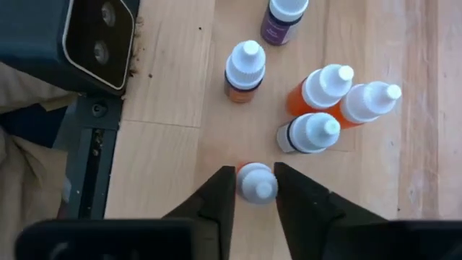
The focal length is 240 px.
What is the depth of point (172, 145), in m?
0.128
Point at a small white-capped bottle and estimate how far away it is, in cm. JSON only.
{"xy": [310, 133], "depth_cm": 9.2}
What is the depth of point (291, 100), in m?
0.125
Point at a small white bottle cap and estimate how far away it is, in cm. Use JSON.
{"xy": [246, 61], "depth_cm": 9.5}
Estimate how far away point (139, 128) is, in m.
0.129
